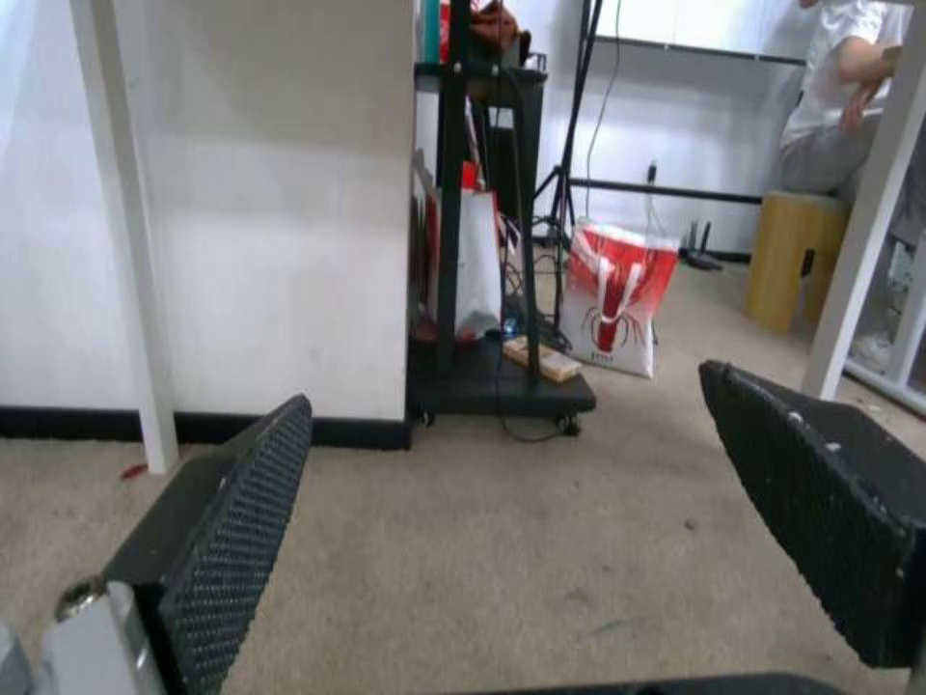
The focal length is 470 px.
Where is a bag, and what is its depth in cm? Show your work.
Pixel: (622, 268)
Edge pixels: (566, 288), (658, 307)
Span in the image = √((658 − 566)² + (307 − 288)²) = 94 px
Real span ≈ 25.4 cm
Distance = focal length × real span / span in the image = 470 × 25.4 / 94 = 127.0 cm
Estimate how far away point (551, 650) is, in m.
0.60
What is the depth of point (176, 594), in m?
0.07
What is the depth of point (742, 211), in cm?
302.0
